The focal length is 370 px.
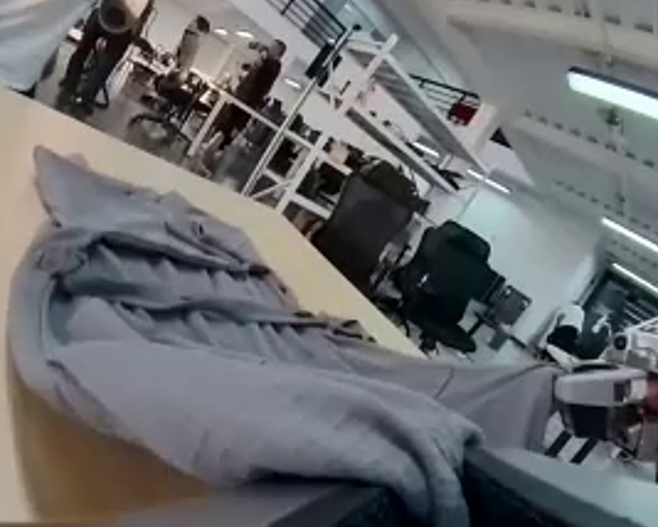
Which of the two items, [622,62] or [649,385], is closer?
[649,385]

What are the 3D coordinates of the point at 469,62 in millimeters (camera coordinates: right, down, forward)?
(1356, -2121, 3385)

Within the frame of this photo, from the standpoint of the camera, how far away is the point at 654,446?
0.265 metres

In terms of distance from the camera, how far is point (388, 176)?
250.7cm

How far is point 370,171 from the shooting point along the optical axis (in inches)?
98.19

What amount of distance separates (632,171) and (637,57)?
187.7 centimetres

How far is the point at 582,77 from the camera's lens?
201.3 centimetres

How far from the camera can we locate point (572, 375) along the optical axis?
30.1 cm

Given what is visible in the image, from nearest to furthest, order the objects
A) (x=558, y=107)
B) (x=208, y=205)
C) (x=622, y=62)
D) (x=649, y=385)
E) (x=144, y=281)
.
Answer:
(x=649, y=385) < (x=144, y=281) < (x=208, y=205) < (x=622, y=62) < (x=558, y=107)

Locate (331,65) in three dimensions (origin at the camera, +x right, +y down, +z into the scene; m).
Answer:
(-0.040, -1.585, 2.833)

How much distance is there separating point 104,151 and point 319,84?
7.860ft

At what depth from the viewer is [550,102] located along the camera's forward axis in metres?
3.287

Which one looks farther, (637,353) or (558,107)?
(558,107)

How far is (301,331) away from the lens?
551mm

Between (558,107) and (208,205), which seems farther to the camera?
(558,107)

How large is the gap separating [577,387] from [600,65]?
3.111 metres

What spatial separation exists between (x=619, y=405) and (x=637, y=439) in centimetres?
5.8

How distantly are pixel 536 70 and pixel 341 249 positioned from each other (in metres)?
2.586

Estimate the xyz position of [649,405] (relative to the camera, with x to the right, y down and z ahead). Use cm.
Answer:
(31.4, 15.0, 27.0)

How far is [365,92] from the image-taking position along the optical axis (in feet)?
8.361

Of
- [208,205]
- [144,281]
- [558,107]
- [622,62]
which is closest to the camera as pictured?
[144,281]

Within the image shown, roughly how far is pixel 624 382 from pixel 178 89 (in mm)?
4059

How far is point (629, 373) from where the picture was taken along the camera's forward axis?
0.280m
